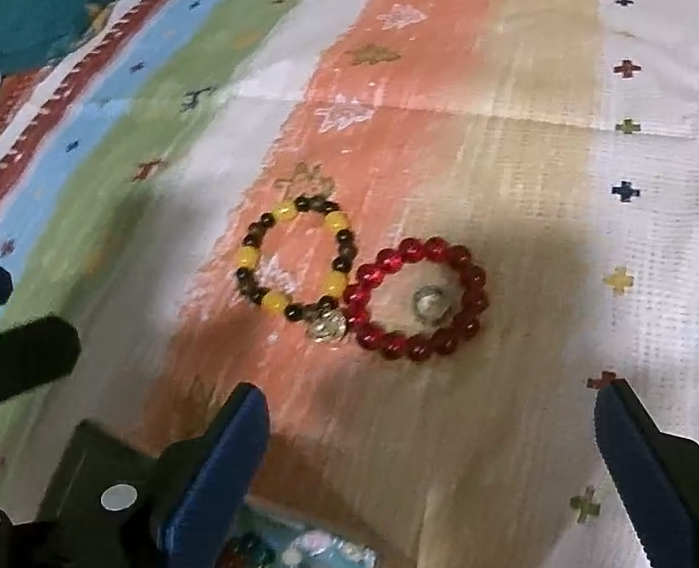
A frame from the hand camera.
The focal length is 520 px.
For the surface at (40, 291) versus the surface at (532, 288), the deeper object is the surface at (40, 291).
The Euclidean distance from the surface at (40, 291) to the surface at (220, 252) measures 16.1 centimetres.
The distance between the camera and the surface at (249, 537) comes out to 16.0 centimetres.
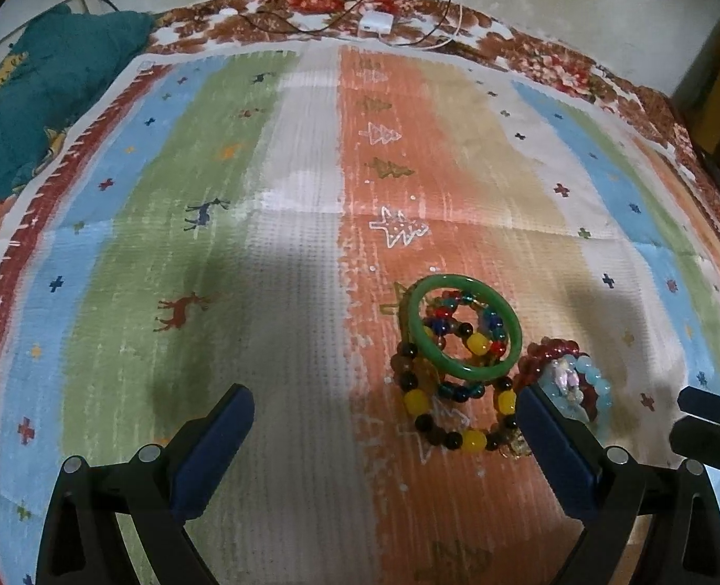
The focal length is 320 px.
For the surface at (462, 520) versus the surface at (143, 291), the deeper object is the surface at (143, 291).
The Euclidean distance from the surface at (143, 291) to the surface at (313, 459) measures 14.8 centimetres.
The distance between the camera and the surface at (444, 103) comes out to 35.9 centimetres.
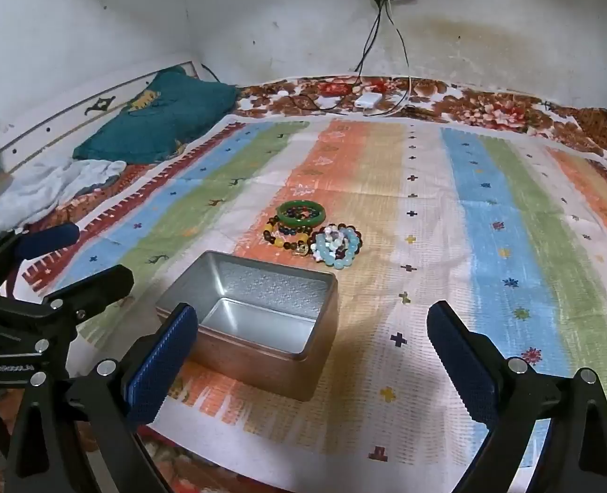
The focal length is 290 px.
For the surface at (548, 154) versus the surface at (446, 259), the deeper object is the surface at (548, 154).
The Euclidean distance from the surface at (89, 292) to the surface at (548, 154) measures 94.4 centimetres.
The distance between the camera and the surface at (445, 50) comes out to 82.0 centimetres.
